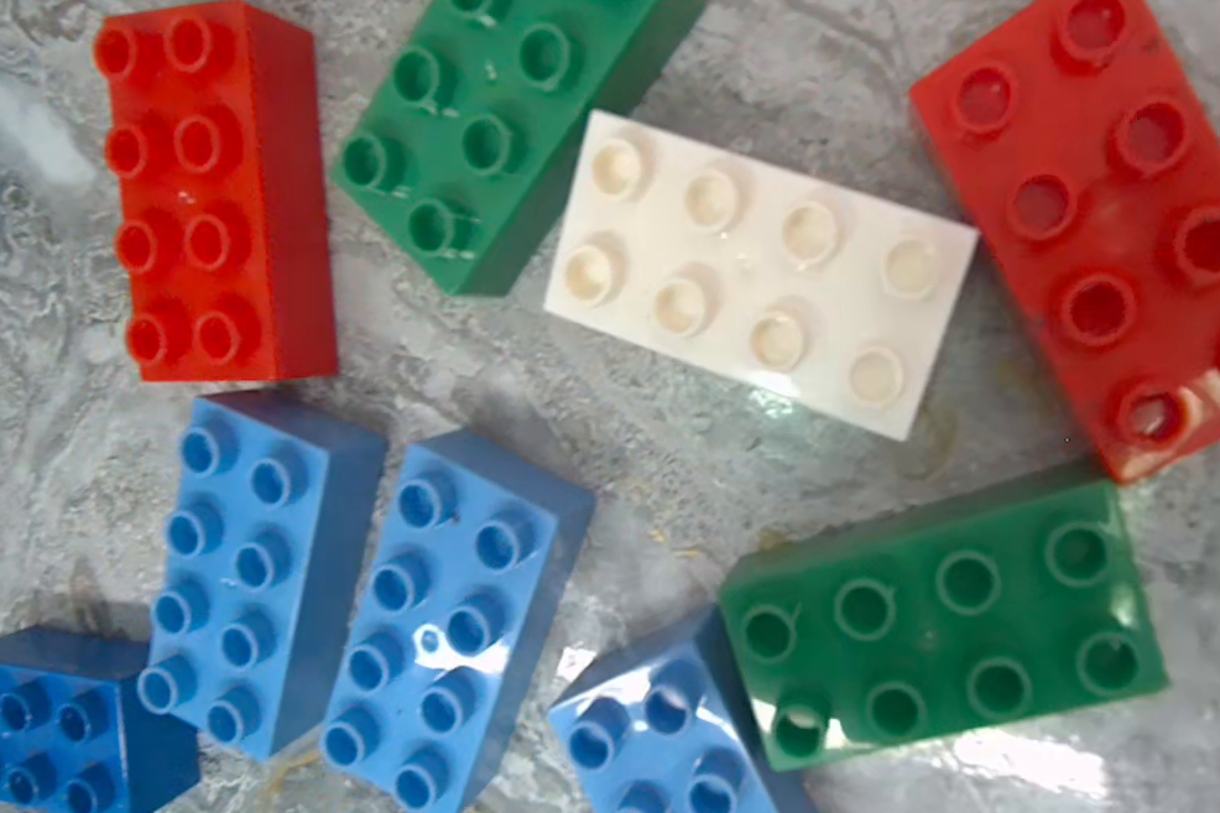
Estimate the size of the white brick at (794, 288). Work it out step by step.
True span: about 6.3 cm
Edge pixels: (564, 215), (941, 335)
Span in the image = sqrt((941 - 564)^2 + (335 - 215)^2) = 396 px
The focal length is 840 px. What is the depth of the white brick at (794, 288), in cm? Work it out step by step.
Distance from the camera = focal length * true span / span in the image = 840 * 6.3 / 396 = 13.4 cm
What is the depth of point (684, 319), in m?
0.134
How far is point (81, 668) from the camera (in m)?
0.185
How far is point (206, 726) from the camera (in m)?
0.167
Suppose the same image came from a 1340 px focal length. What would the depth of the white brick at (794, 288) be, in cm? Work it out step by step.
Distance from the camera = focal length * true span / span in the image = 1340 * 6.3 / 396 = 21.3 cm
